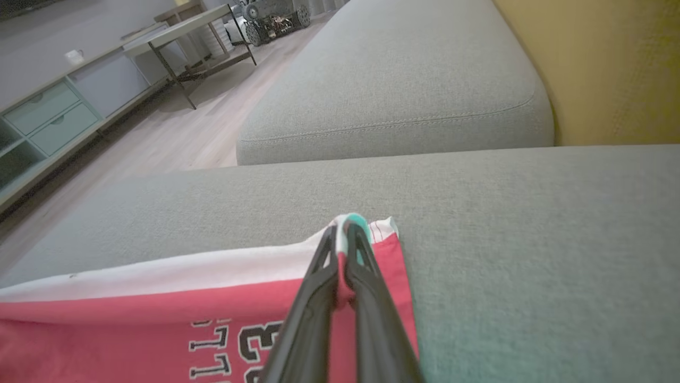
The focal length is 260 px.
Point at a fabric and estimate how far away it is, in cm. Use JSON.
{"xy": [409, 81], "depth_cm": 41.8}
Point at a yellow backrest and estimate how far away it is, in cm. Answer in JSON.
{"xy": [601, 44], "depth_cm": 27.4}
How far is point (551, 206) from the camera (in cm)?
18.2
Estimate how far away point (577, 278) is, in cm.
14.3
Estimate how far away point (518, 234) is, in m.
0.17
